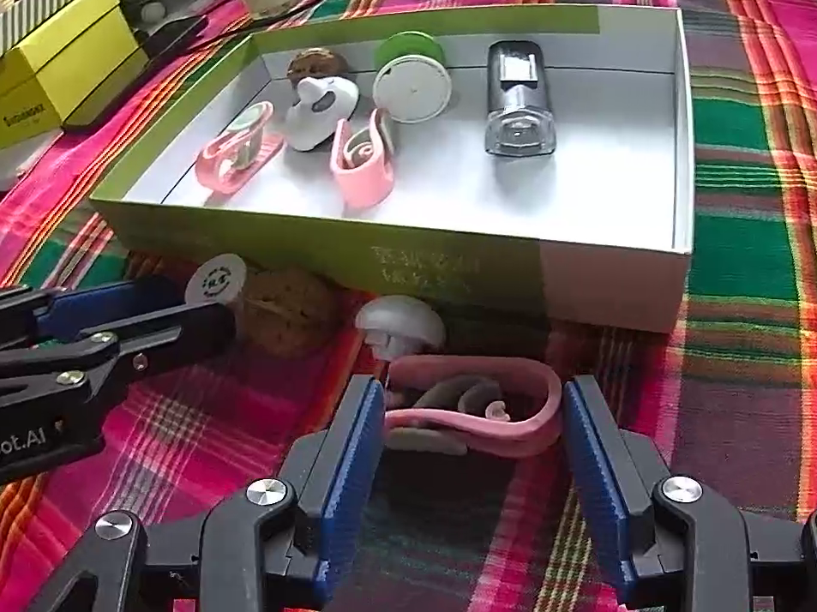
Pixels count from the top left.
Which half of the frame is the better place to drop a tool that must not touch the part of the green box at <568, 253>, right or left?
[a] left [b] right
Answer: a
Rotate the picture 90 degrees anticlockwise: which edge, top or bottom, is the green box at <568, 253> now closer to?
[a] bottom [b] top
Answer: b
